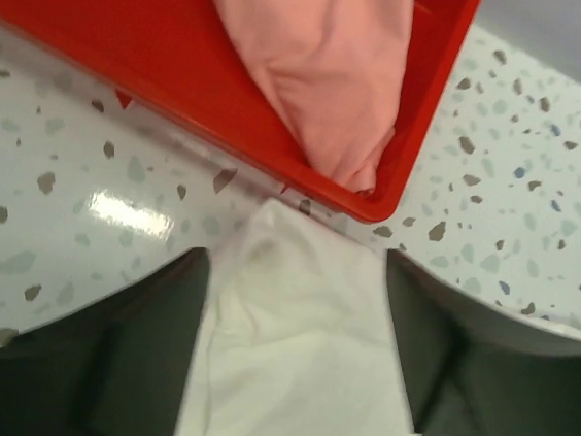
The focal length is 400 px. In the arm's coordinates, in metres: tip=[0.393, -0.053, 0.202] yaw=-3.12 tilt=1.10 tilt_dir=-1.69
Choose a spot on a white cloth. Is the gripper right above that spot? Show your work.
White cloth: pixel (296, 358)
Spot straight below the gripper: (243, 275)
Offset right in the image: about 0.046 m
Offset up in the image: about -0.067 m
Image right, in the arm's axes = (cos(yaw), sin(yaw)) = (cos(-3.12), sin(-3.12)) = (-1.000, -0.022)
Image up, in the arm's axes = (-sin(yaw), cos(yaw)) = (0.022, -1.000)
Move = offset right * image right + offset up * image up = 0.046 * (-1.000, -0.022) + (-0.067) * (0.022, -1.000) = (-0.047, 0.066) m
New position = tip + move = (0.393, -0.053) + (-0.047, 0.066) = (0.346, 0.013) m
Distance to move = sqrt((-0.047)^2 + 0.066^2) = 0.081 m
Lined up (within 0.02 m)? 0.081 >= 0.02, so no
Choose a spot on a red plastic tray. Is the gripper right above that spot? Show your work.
Red plastic tray: pixel (124, 7)
Spot straight below the gripper: (243, 275)
Offset right in the image: about -0.113 m
Offset up in the image: about 0.224 m
Image right, in the arm's axes = (cos(yaw), sin(yaw)) = (cos(-3.12), sin(-3.12)) = (-1.000, -0.022)
Image up, in the arm's axes = (-sin(yaw), cos(yaw)) = (0.022, -1.000)
Move = offset right * image right + offset up * image up = -0.113 * (-1.000, -0.022) + 0.224 * (0.022, -1.000) = (0.118, -0.222) m
New position = tip + move = (0.393, -0.053) + (0.118, -0.222) = (0.511, -0.275) m
Distance to move = sqrt(0.118^2 + (-0.222)^2) = 0.251 m
Lined up (within 0.02 m)? 0.251 >= 0.02, so no
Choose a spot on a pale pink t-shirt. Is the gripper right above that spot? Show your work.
Pale pink t-shirt: pixel (314, 12)
Spot straight below the gripper: (243, 275)
Offset right in the image: about 0.040 m
Offset up in the image: about 0.202 m
Image right, in the arm's axes = (cos(yaw), sin(yaw)) = (cos(-3.12), sin(-3.12)) = (-1.000, -0.022)
Image up, in the arm's axes = (-sin(yaw), cos(yaw)) = (0.022, -1.000)
Move = offset right * image right + offset up * image up = 0.040 * (-1.000, -0.022) + 0.202 * (0.022, -1.000) = (-0.036, -0.203) m
New position = tip + move = (0.393, -0.053) + (-0.036, -0.203) = (0.357, -0.256) m
Distance to move = sqrt((-0.036)^2 + (-0.203)^2) = 0.206 m
Lined up (within 0.02 m)? 0.206 >= 0.02, so no
